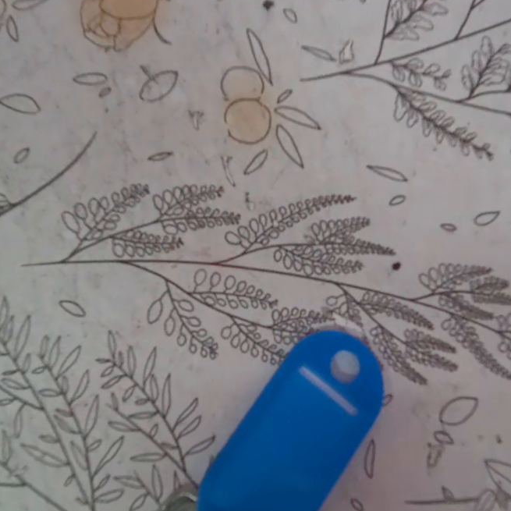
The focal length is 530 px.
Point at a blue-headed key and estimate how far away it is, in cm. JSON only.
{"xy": [285, 455], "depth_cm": 10.0}
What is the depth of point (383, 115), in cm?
12.0
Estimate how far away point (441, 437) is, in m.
0.111
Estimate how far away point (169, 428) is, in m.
0.109
